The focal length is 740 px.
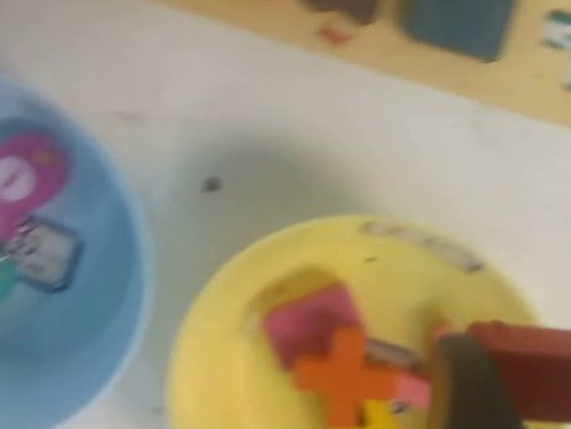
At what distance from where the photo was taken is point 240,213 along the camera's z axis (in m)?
0.275

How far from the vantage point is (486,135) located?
264 millimetres

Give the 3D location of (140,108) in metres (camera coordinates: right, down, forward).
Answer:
(-0.053, -0.039, 0.277)

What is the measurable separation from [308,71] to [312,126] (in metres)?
0.020

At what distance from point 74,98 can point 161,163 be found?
0.040 meters

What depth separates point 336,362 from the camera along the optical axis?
0.248m

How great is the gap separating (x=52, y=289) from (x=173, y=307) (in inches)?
1.78

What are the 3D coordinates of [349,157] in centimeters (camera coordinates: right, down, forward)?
(2.3, -2.1, 27.0)

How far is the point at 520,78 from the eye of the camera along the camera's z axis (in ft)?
0.850

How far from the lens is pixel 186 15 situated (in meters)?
0.274

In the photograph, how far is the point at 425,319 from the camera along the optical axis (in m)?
0.266

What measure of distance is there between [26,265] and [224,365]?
3.25 inches

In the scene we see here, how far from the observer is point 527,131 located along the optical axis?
0.263 metres

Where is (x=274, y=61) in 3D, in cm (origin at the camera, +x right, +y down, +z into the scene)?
(-0.4, -5.5, 27.1)

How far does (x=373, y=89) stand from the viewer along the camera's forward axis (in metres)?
0.268

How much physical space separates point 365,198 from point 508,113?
0.189ft

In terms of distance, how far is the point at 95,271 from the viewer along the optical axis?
0.915 feet

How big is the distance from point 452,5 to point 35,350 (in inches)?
7.57
